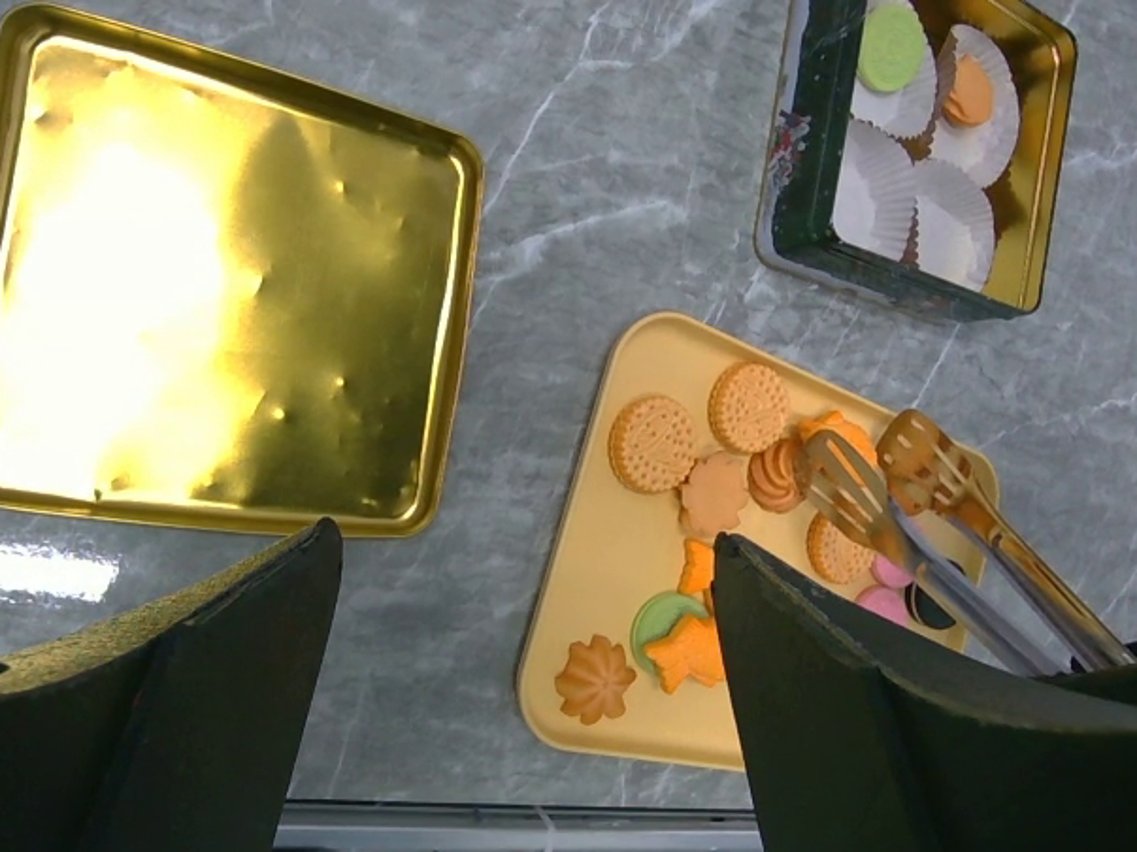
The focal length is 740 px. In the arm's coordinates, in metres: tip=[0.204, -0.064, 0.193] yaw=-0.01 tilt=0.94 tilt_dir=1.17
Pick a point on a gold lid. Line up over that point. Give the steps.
Gold lid: pixel (219, 304)
Spot straight below the gripper: (347, 483)
Error right in the picture: about -0.050 m
Error up in the picture: about 0.072 m
Picture right, in the arm's axes = (cos(yaw), sin(yaw)) = (cos(-0.01), sin(-0.01)) = (1.000, -0.010)
Picture up, in the arm's axes = (-sin(yaw), cos(yaw)) = (0.010, 1.000)
Move = error right * picture right + error up * picture up = -0.050 * (1.000, -0.010) + 0.072 * (0.010, 1.000) = (-0.049, 0.072) m
Target = tip + move = (0.204, -0.064) + (-0.049, 0.072) = (0.155, 0.008) m
Length of the move = sqrt((-0.049)^2 + 0.072^2) = 0.087 m
Already lined up (within 0.02 m)? 0.087 >= 0.02, so no
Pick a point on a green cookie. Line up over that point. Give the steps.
Green cookie: pixel (890, 42)
Spot straight below the gripper: (347, 483)
Error right in the picture: about 0.294 m
Error up in the picture: about 0.242 m
Picture right, in the arm's axes = (cos(yaw), sin(yaw)) = (cos(-0.01), sin(-0.01)) = (1.000, -0.010)
Picture up, in the arm's axes = (-sin(yaw), cos(yaw)) = (0.010, 1.000)
Move = error right * picture right + error up * picture up = 0.294 * (1.000, -0.010) + 0.242 * (0.010, 1.000) = (0.296, 0.239) m
Target = tip + move = (0.204, -0.064) + (0.296, 0.239) = (0.500, 0.175) m
Length of the move = sqrt(0.296^2 + 0.239^2) = 0.380 m
Already lined up (within 0.02 m)? 0.380 >= 0.02, so no
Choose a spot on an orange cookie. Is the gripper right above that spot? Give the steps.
Orange cookie: pixel (972, 89)
Spot straight below the gripper: (347, 483)
Error right in the picture: about 0.354 m
Error up in the picture: about 0.226 m
Picture right, in the arm's axes = (cos(yaw), sin(yaw)) = (cos(-0.01), sin(-0.01)) = (1.000, -0.010)
Picture up, in the arm's axes = (-sin(yaw), cos(yaw)) = (0.010, 1.000)
Move = error right * picture right + error up * picture up = 0.354 * (1.000, -0.010) + 0.226 * (0.010, 1.000) = (0.356, 0.222) m
Target = tip + move = (0.204, -0.064) + (0.356, 0.222) = (0.560, 0.158) m
Length of the move = sqrt(0.356^2 + 0.222^2) = 0.420 m
Lined up (within 0.02 m)? 0.420 >= 0.02, so no
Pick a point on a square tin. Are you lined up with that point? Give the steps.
Square tin: pixel (811, 210)
Spot straight below the gripper: (347, 483)
Error right in the picture: about 0.215 m
Error up in the picture: about 0.132 m
Picture right, in the arm's axes = (cos(yaw), sin(yaw)) = (cos(-0.01), sin(-0.01)) = (1.000, -0.010)
Picture up, in the arm's axes = (-sin(yaw), cos(yaw)) = (0.010, 1.000)
Move = error right * picture right + error up * picture up = 0.215 * (1.000, -0.010) + 0.132 * (0.010, 1.000) = (0.216, 0.130) m
Target = tip + move = (0.204, -0.064) + (0.216, 0.130) = (0.420, 0.066) m
Length of the move = sqrt(0.216^2 + 0.130^2) = 0.252 m
Lined up (within 0.02 m)? 0.252 >= 0.02, so no
